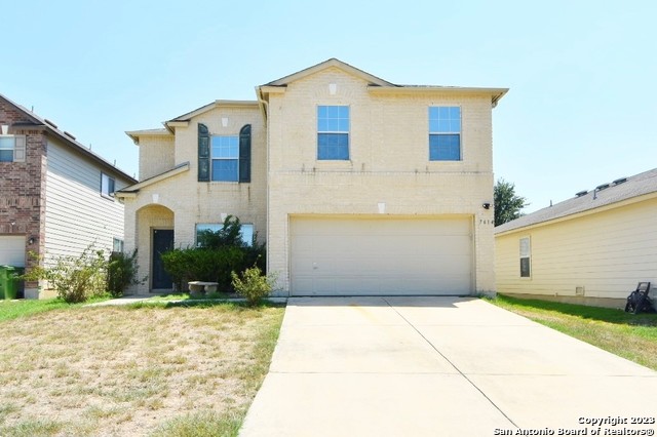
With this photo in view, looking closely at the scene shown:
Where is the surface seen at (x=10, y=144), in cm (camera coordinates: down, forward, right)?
(-251, 1794, -1070)

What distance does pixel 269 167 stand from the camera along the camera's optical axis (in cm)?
1466

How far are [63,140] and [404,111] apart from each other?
1210 centimetres

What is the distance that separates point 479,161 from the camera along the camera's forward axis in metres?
14.9

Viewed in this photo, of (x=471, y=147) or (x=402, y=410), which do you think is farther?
(x=471, y=147)

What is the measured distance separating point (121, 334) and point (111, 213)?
15.8 m

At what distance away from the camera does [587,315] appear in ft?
45.7

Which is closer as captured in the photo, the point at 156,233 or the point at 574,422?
the point at 574,422

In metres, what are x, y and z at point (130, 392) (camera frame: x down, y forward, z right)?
(1.97, 6.04, -2.24)

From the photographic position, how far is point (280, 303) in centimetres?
1311

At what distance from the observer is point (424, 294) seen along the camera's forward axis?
48.6ft

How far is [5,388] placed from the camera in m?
6.30

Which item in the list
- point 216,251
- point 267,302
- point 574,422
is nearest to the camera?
point 574,422

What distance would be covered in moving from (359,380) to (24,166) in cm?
1582

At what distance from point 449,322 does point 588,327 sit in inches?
115

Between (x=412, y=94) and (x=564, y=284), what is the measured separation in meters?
8.90

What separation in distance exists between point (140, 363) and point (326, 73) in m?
10.1

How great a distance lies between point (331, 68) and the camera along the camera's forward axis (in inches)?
589

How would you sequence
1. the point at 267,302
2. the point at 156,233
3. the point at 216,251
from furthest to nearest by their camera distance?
1. the point at 156,233
2. the point at 216,251
3. the point at 267,302

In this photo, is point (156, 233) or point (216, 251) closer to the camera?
point (216, 251)

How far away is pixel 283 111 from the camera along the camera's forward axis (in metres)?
14.8

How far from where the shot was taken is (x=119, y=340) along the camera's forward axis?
8961 millimetres

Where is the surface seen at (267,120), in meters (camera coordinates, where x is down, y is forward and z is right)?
(-2.86, 15.52, -1.78)
